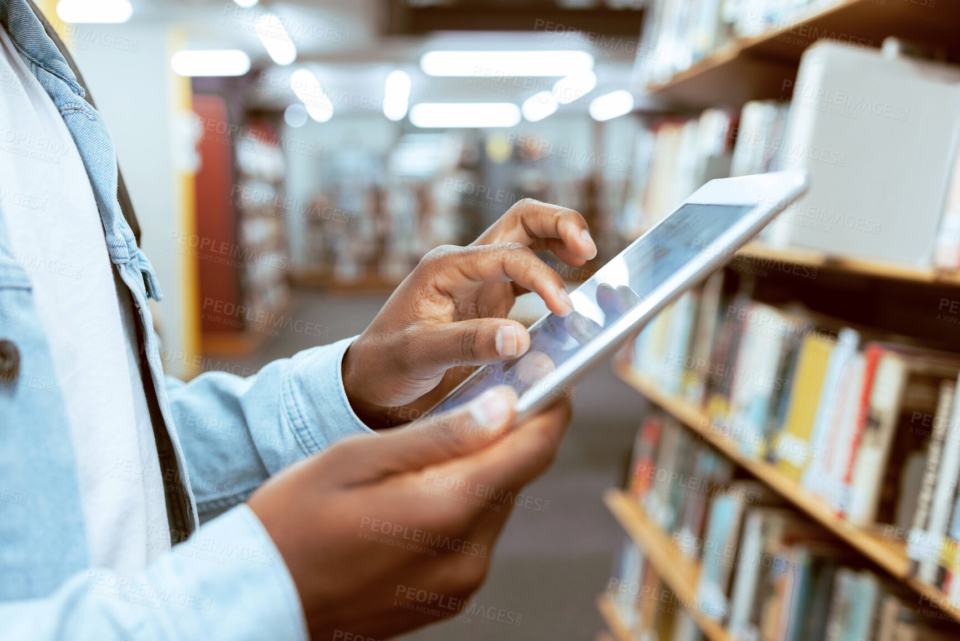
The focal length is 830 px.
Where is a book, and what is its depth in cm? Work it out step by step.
Position in the image: (932, 463)
Edges: (911, 573), (948, 380)
Span in pixels = sqrt((948 - 911)^2 + (573 - 380)^2) = 197 px
Actual span ≈ 21.0 cm
Depth = focal length * actual span / span in pixels = 830 * 21.0 / 197 = 88.5 cm
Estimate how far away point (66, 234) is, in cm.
62.6
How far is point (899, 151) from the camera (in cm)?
97.8
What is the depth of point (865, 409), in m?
0.982
